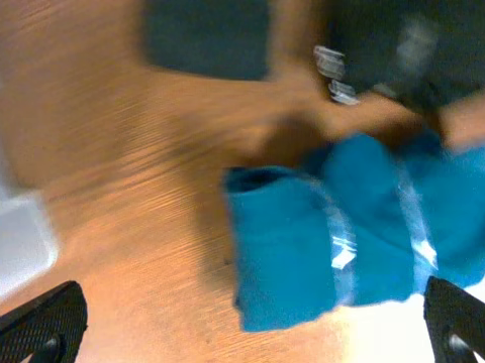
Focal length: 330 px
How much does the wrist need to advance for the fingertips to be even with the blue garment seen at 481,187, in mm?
136 mm
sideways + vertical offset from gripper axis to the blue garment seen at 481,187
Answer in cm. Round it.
17 cm right, then 3 cm down
